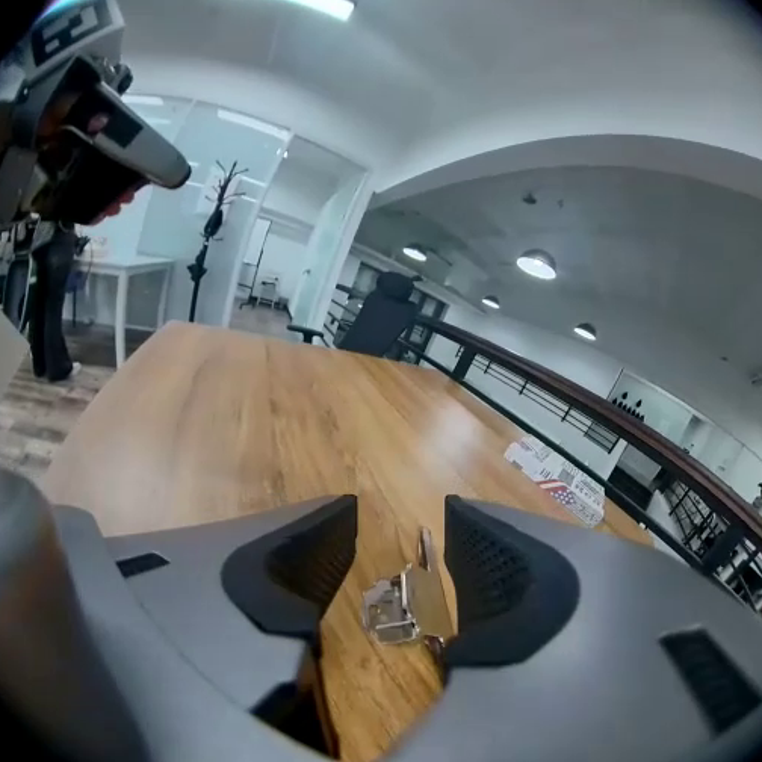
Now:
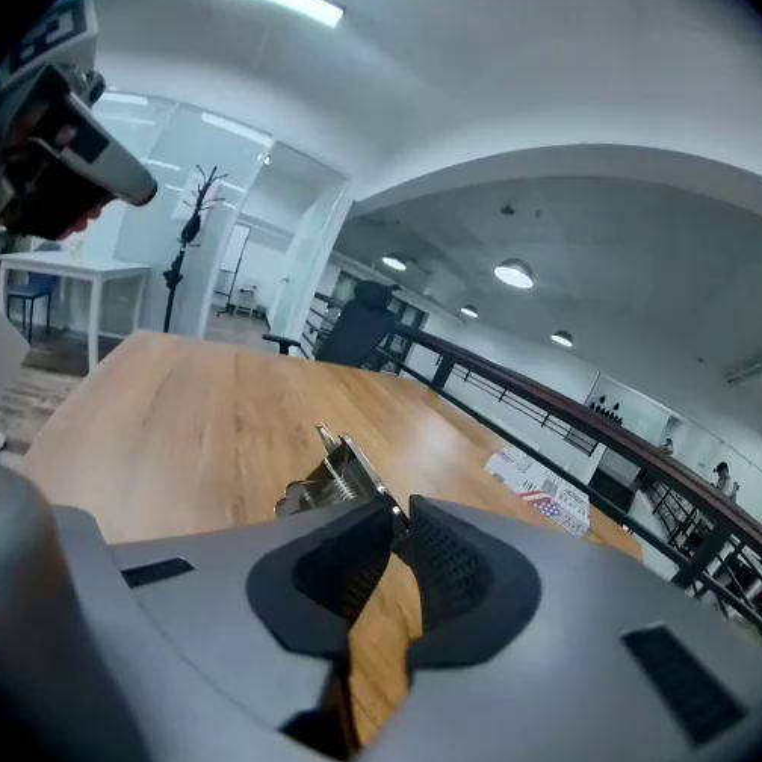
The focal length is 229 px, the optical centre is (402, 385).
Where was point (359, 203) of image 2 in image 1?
[378, 194]
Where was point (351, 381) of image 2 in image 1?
[376, 370]
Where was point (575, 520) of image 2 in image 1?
[589, 510]
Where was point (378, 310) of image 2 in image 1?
[400, 301]
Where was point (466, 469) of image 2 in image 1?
[488, 458]
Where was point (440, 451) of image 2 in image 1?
[463, 439]
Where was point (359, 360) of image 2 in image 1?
[380, 350]
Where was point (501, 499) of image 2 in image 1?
[520, 487]
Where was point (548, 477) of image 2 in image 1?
[565, 467]
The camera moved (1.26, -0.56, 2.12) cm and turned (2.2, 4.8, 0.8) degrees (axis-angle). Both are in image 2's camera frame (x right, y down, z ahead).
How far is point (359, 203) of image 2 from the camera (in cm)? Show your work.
Same point in image 1: (378, 194)
Lens distortion: too large to triangulate
Estimated depth ≈ 234.6 cm
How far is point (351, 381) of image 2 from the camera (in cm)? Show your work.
Same point in image 1: (376, 370)
Lens distortion: small
Without the rotation = (376, 370) rotated by (-2.2, -4.8, -0.8) degrees = (356, 379)
Shift in x = 356 - 351 = 5 px, too small to triangulate
Estimated depth ≈ 70.5 cm
